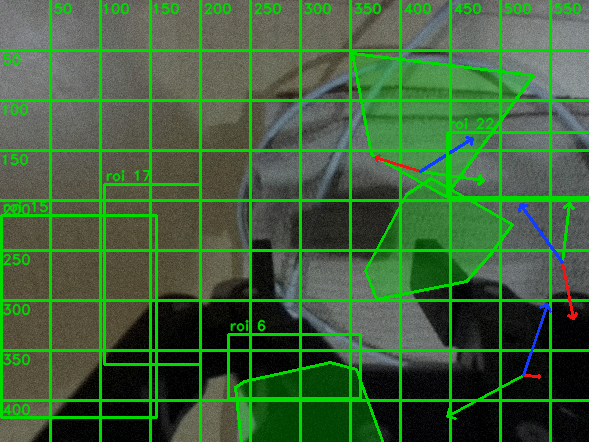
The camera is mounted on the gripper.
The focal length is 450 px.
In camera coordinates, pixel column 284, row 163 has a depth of 180 millimetres.
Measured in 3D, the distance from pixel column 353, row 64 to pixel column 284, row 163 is 47 millimetres.
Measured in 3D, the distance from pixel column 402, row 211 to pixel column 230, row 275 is 85 millimetres.
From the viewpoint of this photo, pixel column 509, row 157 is 183 millimetres away.
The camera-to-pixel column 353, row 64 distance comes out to 179 millimetres.
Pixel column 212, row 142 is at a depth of 191 millimetres.
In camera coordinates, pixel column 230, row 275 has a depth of 216 millimetres.
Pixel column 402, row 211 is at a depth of 193 millimetres.
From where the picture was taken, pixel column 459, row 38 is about 175 millimetres away.
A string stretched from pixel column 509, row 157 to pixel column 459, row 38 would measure 51 millimetres.
